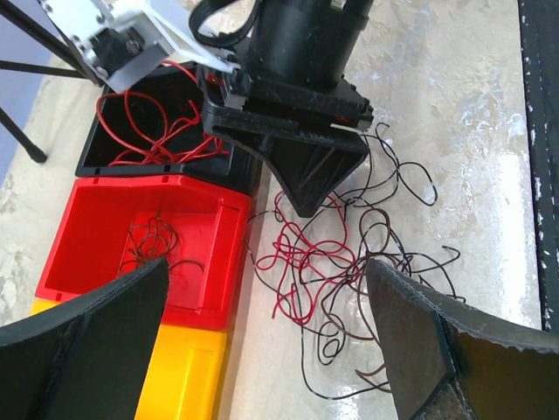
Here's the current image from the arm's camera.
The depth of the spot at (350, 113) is 189 millimeters.
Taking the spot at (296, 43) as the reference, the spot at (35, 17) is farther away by 450 millimeters.
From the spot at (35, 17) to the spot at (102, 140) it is 462 millimeters.
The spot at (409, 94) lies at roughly 316 millimeters from the camera.
